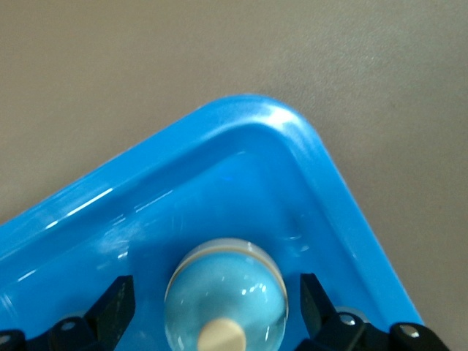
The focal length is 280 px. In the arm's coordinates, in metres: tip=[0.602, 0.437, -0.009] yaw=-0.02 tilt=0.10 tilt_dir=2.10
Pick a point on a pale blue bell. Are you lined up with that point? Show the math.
Pale blue bell: pixel (224, 292)
Spot straight below the gripper: (217, 279)
Error right in the image ≈ 0.008 m
Error up in the image ≈ 0.011 m (measured in the arm's xy plane; from this camera angle, the point appears below the landing spot)
Image right, in the arm's axes = (cos(yaw), sin(yaw)) = (cos(-0.02), sin(-0.02)) = (1.000, -0.020)
Image up, in the arm's axes = (-sin(yaw), cos(yaw)) = (0.020, 1.000)
Move = error right * image right + error up * image up = 0.008 * (1.000, -0.020) + 0.011 * (0.020, 1.000) = (0.008, 0.011) m
Goal = tip + move = (0.602, 0.437) + (0.008, 0.011) = (0.610, 0.448) m
Distance to move = sqrt(0.008^2 + 0.011^2) = 0.014 m
Lined up (within 0.02 m)? 0.014 < 0.02, so yes
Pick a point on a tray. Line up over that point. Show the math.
Tray: pixel (307, 146)
Spot straight below the gripper: (217, 279)
Error right in the image ≈ 0.045 m
Error up in the image ≈ 0.074 m
Image right, in the arm's axes = (cos(yaw), sin(yaw)) = (cos(-0.02), sin(-0.02)) = (1.000, -0.020)
Image up, in the arm's axes = (-sin(yaw), cos(yaw)) = (0.020, 1.000)
Move = error right * image right + error up * image up = 0.045 * (1.000, -0.020) + 0.074 * (0.020, 1.000) = (0.046, 0.073) m
Goal = tip + move = (0.602, 0.437) + (0.046, 0.073) = (0.648, 0.510) m
Distance to move = sqrt(0.046^2 + 0.073^2) = 0.086 m
Lined up before moving (within 0.02 m)? 0.086 >= 0.02, so no
